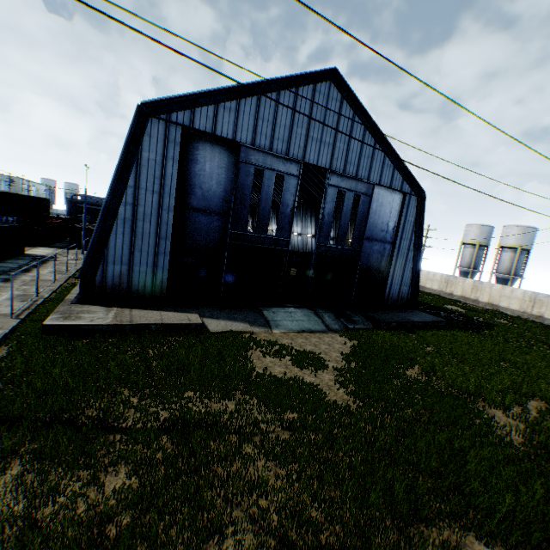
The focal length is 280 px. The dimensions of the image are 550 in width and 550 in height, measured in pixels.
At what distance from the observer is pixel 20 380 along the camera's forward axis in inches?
337

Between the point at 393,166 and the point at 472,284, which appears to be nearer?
the point at 393,166

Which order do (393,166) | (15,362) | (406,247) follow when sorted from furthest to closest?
(406,247) → (393,166) → (15,362)

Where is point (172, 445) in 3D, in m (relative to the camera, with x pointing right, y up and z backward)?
(-2.77, -4.59, -7.41)

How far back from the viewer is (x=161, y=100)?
1484cm

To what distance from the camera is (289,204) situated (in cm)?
1938

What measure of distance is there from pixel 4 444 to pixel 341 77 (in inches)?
956

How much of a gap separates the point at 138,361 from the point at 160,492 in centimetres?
578

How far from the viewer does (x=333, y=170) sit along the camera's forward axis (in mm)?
20500

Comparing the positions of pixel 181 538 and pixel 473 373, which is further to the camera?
pixel 473 373

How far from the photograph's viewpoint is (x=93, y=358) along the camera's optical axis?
1052 centimetres

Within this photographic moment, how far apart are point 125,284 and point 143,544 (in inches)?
527

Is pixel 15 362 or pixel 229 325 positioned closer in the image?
pixel 15 362

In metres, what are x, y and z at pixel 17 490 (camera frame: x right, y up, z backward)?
(-5.25, -4.39, -5.61)

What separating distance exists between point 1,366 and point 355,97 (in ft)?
79.6

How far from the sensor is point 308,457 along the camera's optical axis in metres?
7.53

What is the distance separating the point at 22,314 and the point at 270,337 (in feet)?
41.5

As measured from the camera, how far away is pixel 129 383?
9312 millimetres

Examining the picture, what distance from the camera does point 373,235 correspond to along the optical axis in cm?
2348

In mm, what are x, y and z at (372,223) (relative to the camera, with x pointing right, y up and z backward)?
(8230, 4314, -23203)

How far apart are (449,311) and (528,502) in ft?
97.2

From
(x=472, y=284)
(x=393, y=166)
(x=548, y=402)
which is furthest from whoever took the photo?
(x=472, y=284)

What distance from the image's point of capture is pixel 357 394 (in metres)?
11.0
